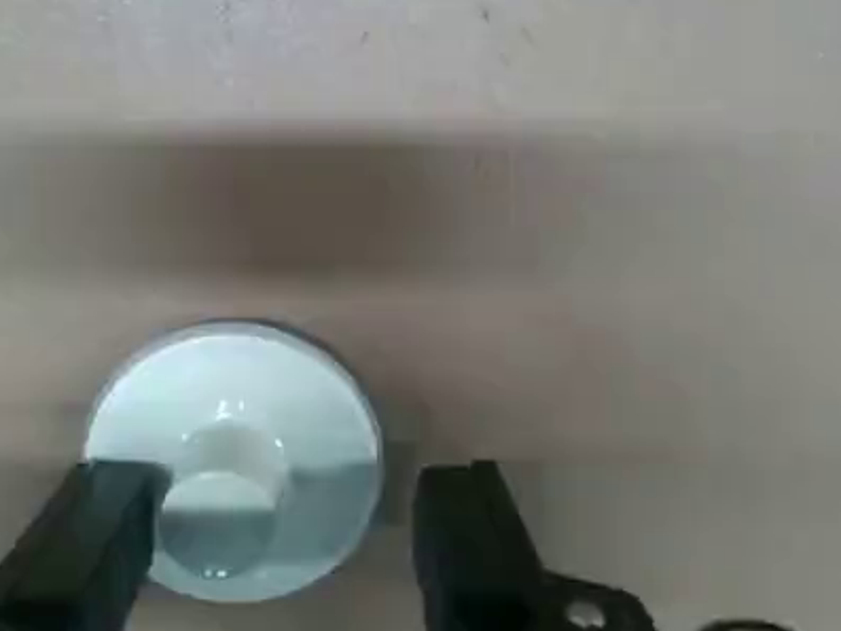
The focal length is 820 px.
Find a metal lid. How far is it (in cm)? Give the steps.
Position in the image: (231, 456)
Endpoints: (172, 334), (313, 580)
Span in the image = √((313 - 172)² + (580 - 334)²) = 284 px
Actual span ≈ 5.5 cm
Distance from the camera = focal length · actual span / span in the image = 820 · 5.5 / 284 = 15.9 cm
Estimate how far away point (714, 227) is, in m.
0.165
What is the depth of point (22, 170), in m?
0.160
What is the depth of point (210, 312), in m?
0.166
